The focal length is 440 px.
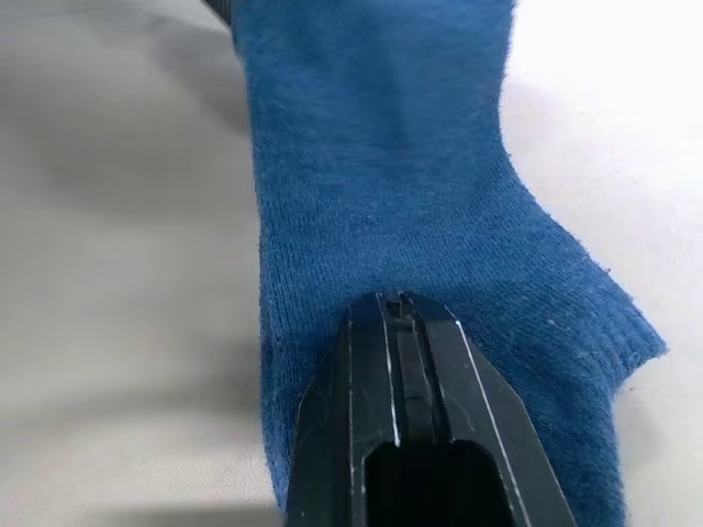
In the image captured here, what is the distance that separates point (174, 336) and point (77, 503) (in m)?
0.03

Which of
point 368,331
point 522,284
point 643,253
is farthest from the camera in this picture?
point 643,253

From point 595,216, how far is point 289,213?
9.5 centimetres

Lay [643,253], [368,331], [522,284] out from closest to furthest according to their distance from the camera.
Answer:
1. [368,331]
2. [522,284]
3. [643,253]

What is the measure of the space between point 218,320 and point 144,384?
0.065ft

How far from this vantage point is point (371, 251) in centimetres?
10.1

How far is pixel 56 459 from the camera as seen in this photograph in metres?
0.08

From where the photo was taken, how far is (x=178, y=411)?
8.8cm

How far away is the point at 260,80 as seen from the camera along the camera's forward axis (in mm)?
113

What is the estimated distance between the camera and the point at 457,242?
10.6 centimetres

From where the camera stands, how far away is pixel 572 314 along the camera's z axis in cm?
8.9

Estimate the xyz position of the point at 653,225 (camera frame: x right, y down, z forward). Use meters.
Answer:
(0.096, -0.012, 0.133)

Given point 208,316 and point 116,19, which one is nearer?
point 208,316

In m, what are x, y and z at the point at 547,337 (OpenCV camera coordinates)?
(0.040, 0.015, 0.086)

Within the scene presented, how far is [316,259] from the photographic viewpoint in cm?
9.6

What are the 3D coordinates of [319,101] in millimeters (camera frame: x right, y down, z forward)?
(-7, -42, 113)

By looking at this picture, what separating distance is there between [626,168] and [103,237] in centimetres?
16.3

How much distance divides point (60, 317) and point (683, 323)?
0.15m

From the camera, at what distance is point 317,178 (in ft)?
0.35

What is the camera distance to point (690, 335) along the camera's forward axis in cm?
11.1

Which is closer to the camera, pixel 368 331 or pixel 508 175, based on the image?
pixel 368 331

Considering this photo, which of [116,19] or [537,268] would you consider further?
[116,19]

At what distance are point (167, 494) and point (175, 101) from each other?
10.8 centimetres
